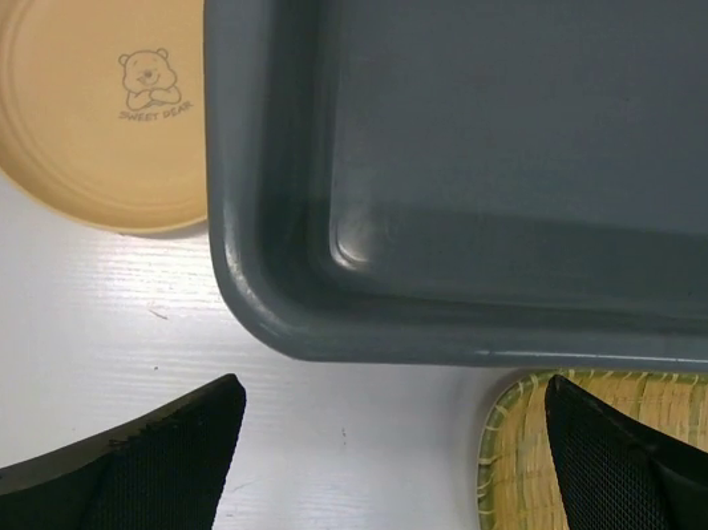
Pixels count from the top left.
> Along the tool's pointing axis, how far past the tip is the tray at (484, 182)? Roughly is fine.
Approximately 23 centimeters
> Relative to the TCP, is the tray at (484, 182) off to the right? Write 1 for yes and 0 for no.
1
